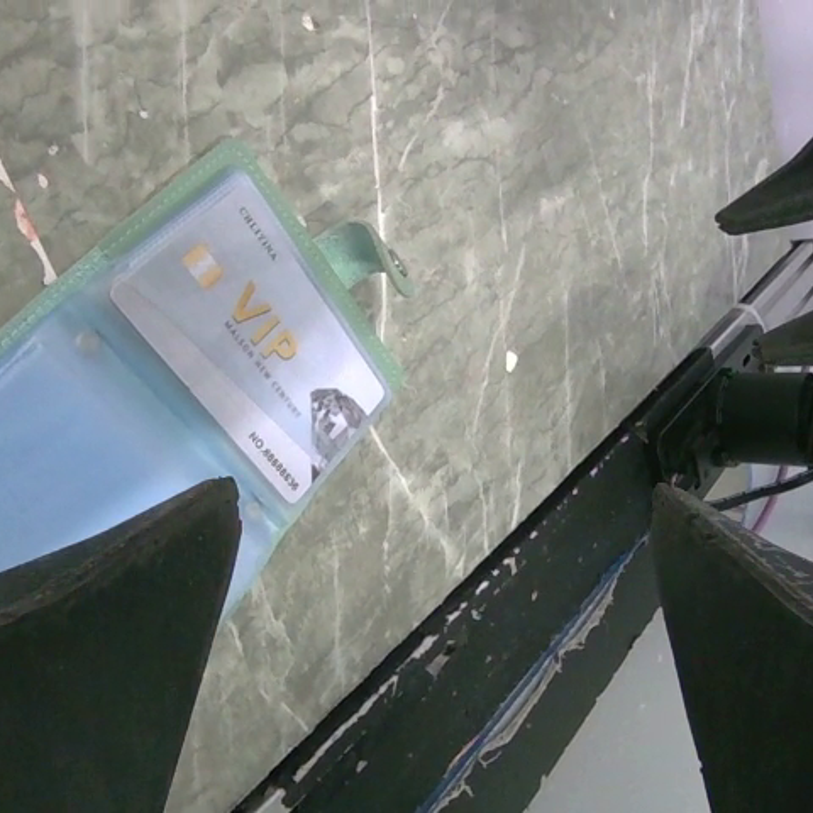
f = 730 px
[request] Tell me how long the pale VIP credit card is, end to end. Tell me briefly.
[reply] The span of the pale VIP credit card along its longest direction is 8.8 cm.
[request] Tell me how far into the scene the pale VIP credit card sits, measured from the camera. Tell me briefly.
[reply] The z-distance from the camera to the pale VIP credit card is 21.3 cm.
